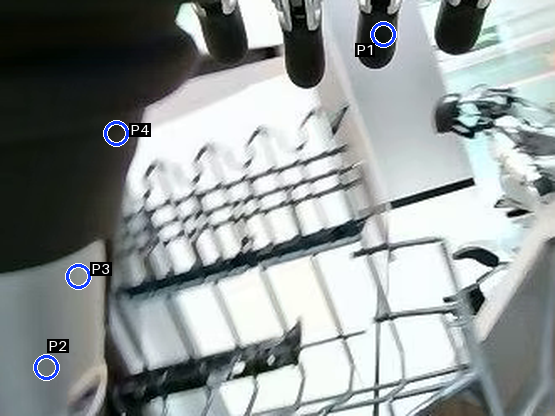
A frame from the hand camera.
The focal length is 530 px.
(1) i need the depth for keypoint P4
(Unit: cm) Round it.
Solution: 6 centimetres
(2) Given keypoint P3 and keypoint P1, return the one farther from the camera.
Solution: keypoint P1
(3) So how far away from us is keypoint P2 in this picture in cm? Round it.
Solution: 8 centimetres
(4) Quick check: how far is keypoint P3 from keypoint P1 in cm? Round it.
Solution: 14 centimetres
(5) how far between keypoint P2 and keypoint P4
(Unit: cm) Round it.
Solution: 4 centimetres
